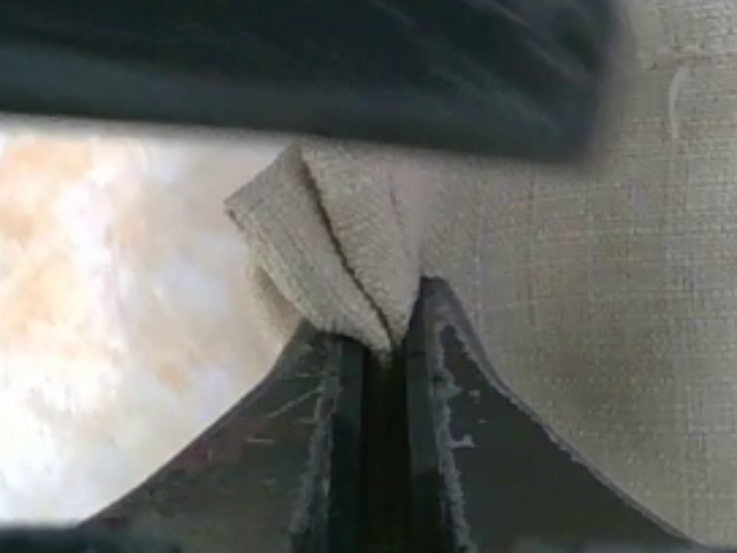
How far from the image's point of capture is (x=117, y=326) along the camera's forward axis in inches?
8.00

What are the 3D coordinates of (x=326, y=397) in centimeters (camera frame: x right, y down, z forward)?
(-0.4, 1.0, 10.5)

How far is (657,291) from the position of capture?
0.162 m

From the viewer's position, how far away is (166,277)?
0.202 meters

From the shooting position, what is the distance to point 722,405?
0.534 feet

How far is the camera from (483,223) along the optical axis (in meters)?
0.161

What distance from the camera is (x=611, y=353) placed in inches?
6.43

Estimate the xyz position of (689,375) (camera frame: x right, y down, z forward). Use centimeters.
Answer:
(4.5, 1.3, 16.3)

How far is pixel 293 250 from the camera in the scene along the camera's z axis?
0.124 m

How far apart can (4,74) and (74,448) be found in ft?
0.508

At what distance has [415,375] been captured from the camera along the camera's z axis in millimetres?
113

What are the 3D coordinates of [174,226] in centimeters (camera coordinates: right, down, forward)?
(-3.3, -0.9, 20.3)

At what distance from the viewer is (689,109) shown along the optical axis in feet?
0.508
